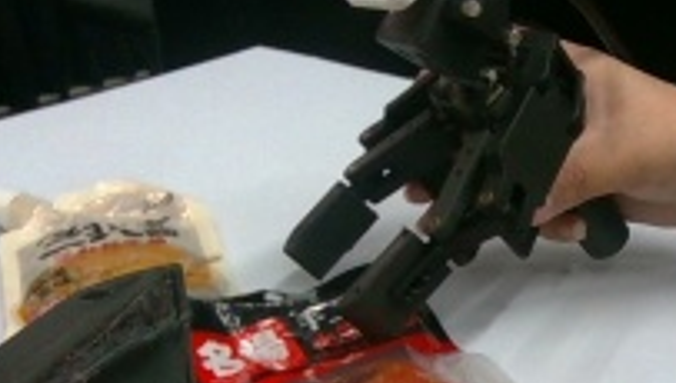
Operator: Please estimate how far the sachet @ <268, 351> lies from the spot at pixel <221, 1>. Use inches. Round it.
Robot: 56in
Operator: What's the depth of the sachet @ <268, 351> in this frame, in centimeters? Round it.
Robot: 27cm
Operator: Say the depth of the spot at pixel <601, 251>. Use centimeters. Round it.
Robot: 32cm
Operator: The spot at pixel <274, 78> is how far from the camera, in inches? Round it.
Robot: 25in
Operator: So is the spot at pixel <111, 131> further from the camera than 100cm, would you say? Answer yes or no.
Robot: no
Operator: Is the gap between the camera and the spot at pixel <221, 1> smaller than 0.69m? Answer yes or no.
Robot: no
